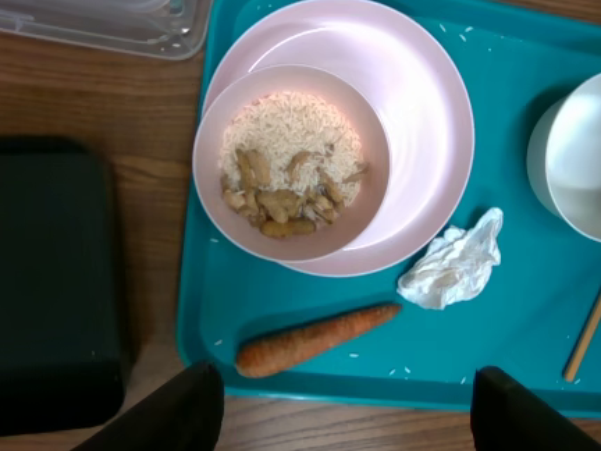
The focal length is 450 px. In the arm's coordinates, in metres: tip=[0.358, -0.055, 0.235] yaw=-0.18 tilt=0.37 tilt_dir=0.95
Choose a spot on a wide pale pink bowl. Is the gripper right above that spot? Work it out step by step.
Wide pale pink bowl: at (287, 77)
Going straight down, the gripper lands at: (297, 234)
Offset right in the picture ≈ -0.006 m
Offset up in the picture ≈ 0.101 m
Picture right, in the arm's axes = (cos(yaw), sin(yaw)) = (cos(-0.18), sin(-0.18)) = (0.984, -0.179)
Picture up, in the arm's axes = (-sin(yaw), cos(yaw)) = (0.179, 0.984)
Move = offset right * picture right + offset up * picture up = -0.006 * (0.984, -0.179) + 0.101 * (0.179, 0.984) = (0.012, 0.100) m
Goal = tip + move = (0.358, -0.055) + (0.012, 0.100) = (0.370, 0.045) m
Distance to move = sqrt(0.012^2 + 0.100^2) = 0.101 m
Lined up (within 0.02 m)? 0.101 >= 0.02, so no
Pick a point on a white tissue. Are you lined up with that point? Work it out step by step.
White tissue: at (448, 277)
Going straight down, the gripper lands at: (297, 234)
Offset right in the picture ≈ 0.110 m
Offset up in the picture ≈ -0.034 m
Picture right, in the arm's axes = (cos(yaw), sin(yaw)) = (cos(-0.18), sin(-0.18)) = (0.984, -0.179)
Picture up, in the arm's axes = (-sin(yaw), cos(yaw)) = (0.179, 0.984)
Move = offset right * picture right + offset up * picture up = 0.110 * (0.984, -0.179) + (-0.034) * (0.179, 0.984) = (0.102, -0.053) m
Goal = tip + move = (0.358, -0.055) + (0.102, -0.053) = (0.460, -0.108) m
Distance to move = sqrt(0.102^2 + (-0.053)^2) = 0.115 m
Lined up (within 0.02 m)? 0.115 >= 0.02, so no
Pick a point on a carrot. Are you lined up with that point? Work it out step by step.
Carrot: at (274, 352)
Going straight down, the gripper lands at: (297, 234)
Offset right in the picture ≈ -0.016 m
Offset up in the picture ≈ -0.086 m
Picture right, in the arm's axes = (cos(yaw), sin(yaw)) = (cos(-0.18), sin(-0.18)) = (0.984, -0.179)
Picture up, in the arm's axes = (-sin(yaw), cos(yaw)) = (0.179, 0.984)
Move = offset right * picture right + offset up * picture up = -0.016 * (0.984, -0.179) + (-0.086) * (0.179, 0.984) = (-0.031, -0.082) m
Goal = tip + move = (0.358, -0.055) + (-0.031, -0.082) = (0.327, -0.137) m
Distance to move = sqrt((-0.031)^2 + (-0.082)^2) = 0.088 m
Lined up (within 0.02 m)? 0.088 >= 0.02, so no
